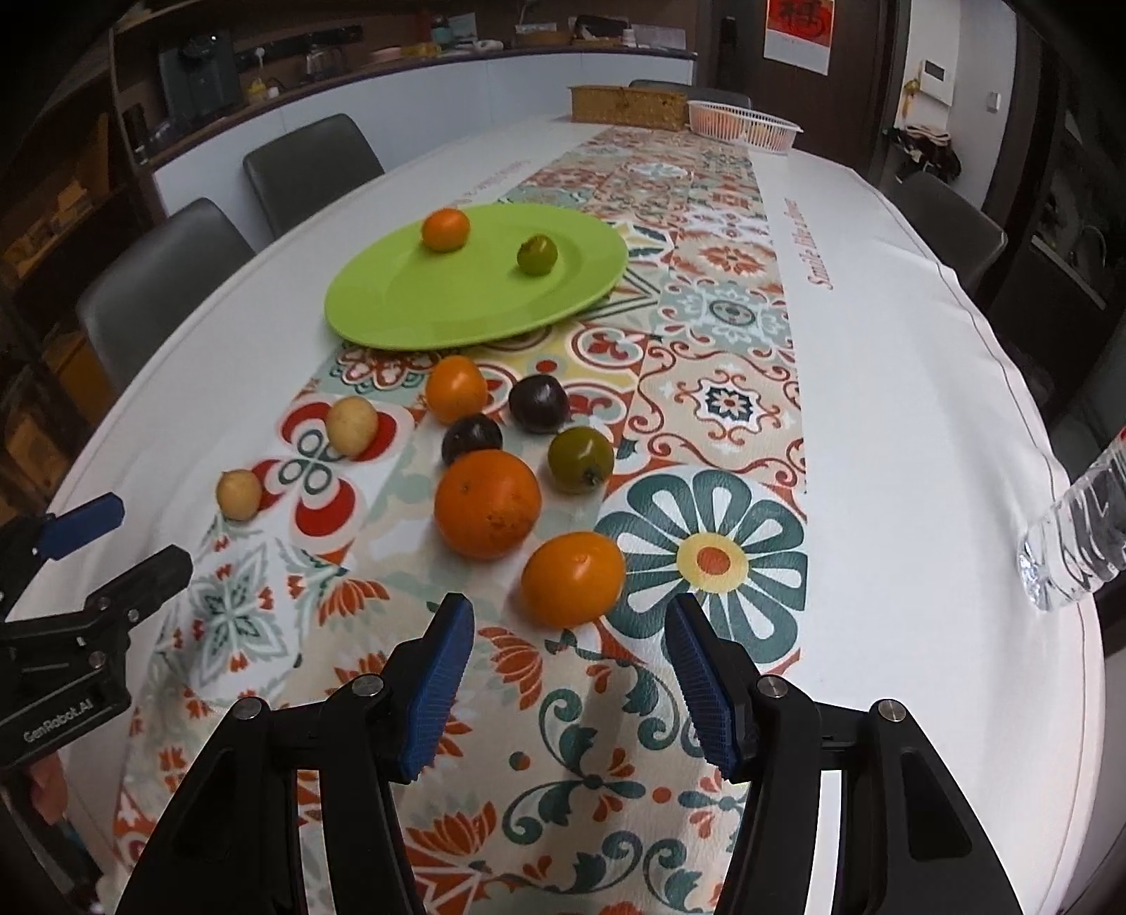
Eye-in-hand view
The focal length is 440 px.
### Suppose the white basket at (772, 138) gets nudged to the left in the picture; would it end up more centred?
Yes

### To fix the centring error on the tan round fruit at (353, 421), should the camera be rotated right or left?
Left

